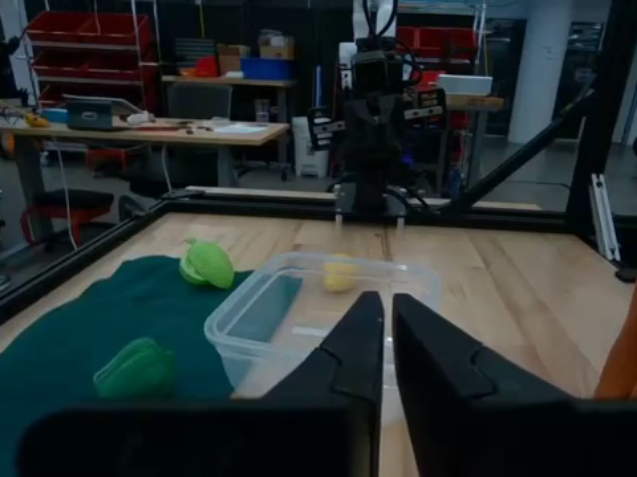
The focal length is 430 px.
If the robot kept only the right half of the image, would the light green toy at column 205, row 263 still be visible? No
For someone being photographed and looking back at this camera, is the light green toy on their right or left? Right
